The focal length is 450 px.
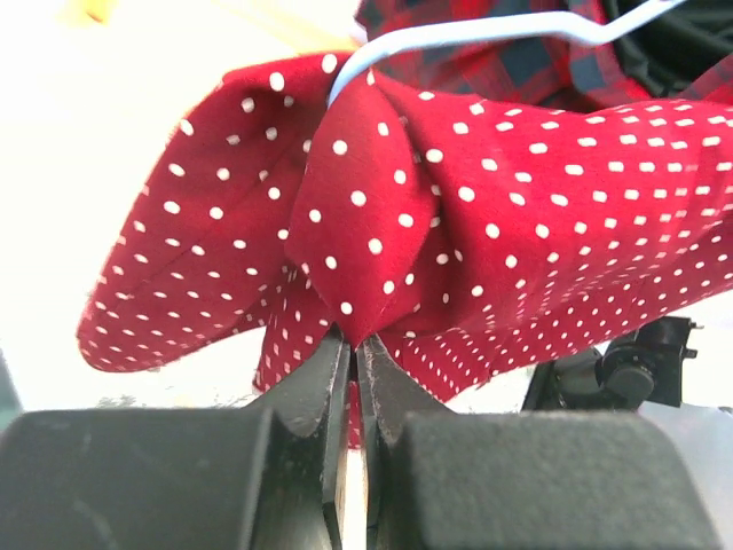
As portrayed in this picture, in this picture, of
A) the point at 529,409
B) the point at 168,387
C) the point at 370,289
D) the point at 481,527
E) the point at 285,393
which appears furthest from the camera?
the point at 529,409

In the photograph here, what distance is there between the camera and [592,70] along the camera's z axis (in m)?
0.394

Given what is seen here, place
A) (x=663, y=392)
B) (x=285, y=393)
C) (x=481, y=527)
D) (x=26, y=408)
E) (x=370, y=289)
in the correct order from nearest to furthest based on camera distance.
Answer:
(x=481, y=527) < (x=285, y=393) < (x=370, y=289) < (x=26, y=408) < (x=663, y=392)

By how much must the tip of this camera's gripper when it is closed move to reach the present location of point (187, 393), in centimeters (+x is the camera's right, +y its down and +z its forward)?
(-12.5, 6.7, 18.4)

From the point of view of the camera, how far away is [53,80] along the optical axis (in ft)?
1.286

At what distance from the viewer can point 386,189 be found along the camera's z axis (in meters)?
0.118

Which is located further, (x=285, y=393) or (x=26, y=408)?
(x=26, y=408)

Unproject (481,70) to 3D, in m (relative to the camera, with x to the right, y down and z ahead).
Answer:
(0.129, -0.216, 0.462)

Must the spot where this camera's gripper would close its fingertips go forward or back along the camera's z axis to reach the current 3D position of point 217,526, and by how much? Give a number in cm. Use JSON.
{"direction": "back", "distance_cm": 11.7}

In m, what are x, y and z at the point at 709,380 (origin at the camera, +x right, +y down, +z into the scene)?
(0.315, 0.091, 0.397)

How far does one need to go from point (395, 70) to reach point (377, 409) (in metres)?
0.498

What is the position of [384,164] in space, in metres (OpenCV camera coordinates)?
(0.007, -0.030, 0.116)

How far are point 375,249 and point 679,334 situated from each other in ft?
1.409

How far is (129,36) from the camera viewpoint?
45.3cm

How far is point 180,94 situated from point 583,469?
0.504m

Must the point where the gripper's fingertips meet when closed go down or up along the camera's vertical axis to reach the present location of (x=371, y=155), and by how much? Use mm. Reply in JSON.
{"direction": "up", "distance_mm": 50}

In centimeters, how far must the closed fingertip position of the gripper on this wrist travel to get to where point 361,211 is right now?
4.7

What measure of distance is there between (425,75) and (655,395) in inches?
15.88

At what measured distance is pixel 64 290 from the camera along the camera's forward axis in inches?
12.76

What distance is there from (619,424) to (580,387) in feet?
1.711

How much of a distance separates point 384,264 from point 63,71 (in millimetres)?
424

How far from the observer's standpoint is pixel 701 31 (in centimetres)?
35.9

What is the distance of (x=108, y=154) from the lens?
39.0 centimetres

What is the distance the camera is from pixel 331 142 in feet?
0.378

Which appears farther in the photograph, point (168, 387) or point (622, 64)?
point (622, 64)

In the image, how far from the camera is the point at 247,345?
1.223 ft

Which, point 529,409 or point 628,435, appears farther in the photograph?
point 529,409
